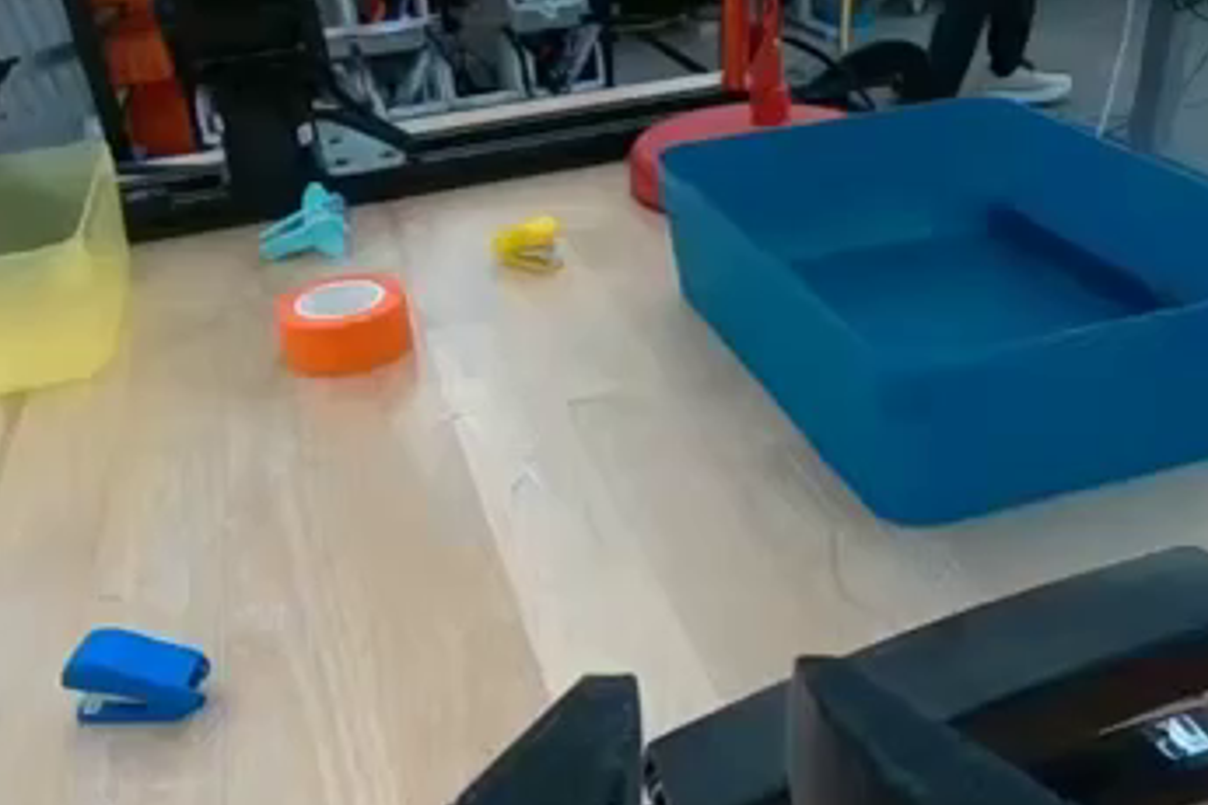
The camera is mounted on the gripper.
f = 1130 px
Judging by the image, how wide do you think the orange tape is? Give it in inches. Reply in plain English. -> Measured across, the orange tape comes to 2.3 inches.
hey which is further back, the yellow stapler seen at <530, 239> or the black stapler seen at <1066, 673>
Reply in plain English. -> Of the yellow stapler seen at <530, 239> and the black stapler seen at <1066, 673>, the more distant from the viewpoint is the yellow stapler.
